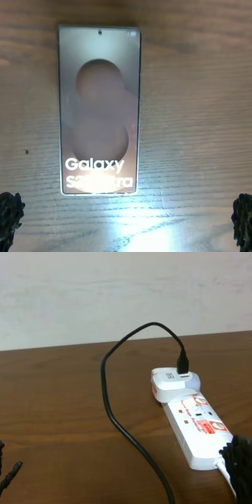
**How far ahead, along the approach direction, is the socket seen at (194, 423) from the gripper fingers? Report lengths in meters. Reply in plain English.**
0.182 m in the pointing direction.

**Determine whether the white adapter seen at (173, 381) is within 0.2 m of the end-effector fingertips. Return a boolean.**
False

**How far does the socket seen at (194, 423) sit to either side of the jaws? Report lengths in meters. Reply in plain English.**
Maybe 0.116 m right.

